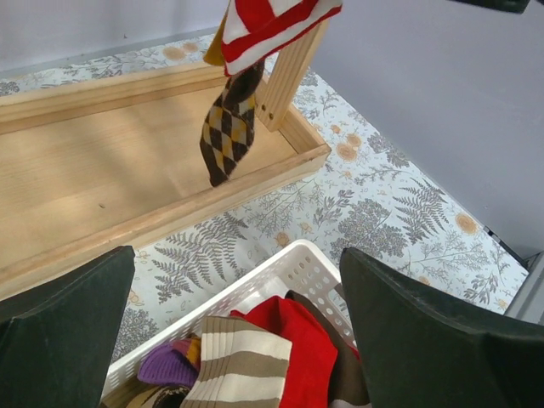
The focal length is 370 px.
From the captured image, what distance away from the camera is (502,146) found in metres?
0.66

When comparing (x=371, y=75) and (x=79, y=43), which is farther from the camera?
(x=371, y=75)

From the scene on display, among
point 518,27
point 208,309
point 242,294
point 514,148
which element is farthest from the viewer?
point 514,148

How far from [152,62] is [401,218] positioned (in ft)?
1.63

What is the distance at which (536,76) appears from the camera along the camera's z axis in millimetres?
587

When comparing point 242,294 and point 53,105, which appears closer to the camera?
point 242,294

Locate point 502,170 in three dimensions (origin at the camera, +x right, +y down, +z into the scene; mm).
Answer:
(406, -59, 675)

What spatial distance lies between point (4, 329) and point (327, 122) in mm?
661

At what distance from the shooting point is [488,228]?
0.70 meters

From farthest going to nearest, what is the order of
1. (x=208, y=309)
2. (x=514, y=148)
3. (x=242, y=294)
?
1. (x=514, y=148)
2. (x=242, y=294)
3. (x=208, y=309)

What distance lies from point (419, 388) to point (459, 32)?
2.263 ft

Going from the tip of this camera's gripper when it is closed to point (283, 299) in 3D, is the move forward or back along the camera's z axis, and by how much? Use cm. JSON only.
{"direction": "forward", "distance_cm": 21.1}

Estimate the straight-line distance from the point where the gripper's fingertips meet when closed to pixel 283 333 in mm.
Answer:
204

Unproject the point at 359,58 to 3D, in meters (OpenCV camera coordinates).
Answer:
(0.177, -0.298, 0.762)

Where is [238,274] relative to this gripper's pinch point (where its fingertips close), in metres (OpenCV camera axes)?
(-0.029, 0.067, 0.305)

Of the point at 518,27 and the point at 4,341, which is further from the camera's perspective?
the point at 518,27

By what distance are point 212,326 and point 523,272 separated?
1.843ft

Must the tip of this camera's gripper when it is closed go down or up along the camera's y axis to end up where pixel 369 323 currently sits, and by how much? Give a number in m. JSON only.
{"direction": "down", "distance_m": 0.018}

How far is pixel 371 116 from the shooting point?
2.600 ft

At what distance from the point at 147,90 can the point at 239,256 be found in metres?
0.29

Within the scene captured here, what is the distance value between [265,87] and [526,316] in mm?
532

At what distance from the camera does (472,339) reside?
0.07 metres

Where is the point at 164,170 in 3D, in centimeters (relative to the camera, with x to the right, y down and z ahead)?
(-14.9, -4.6, 49.4)

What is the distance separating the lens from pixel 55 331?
0.272ft

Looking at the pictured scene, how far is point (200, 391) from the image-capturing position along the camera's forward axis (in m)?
0.27

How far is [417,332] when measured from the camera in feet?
0.29

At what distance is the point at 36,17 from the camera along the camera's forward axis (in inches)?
19.62
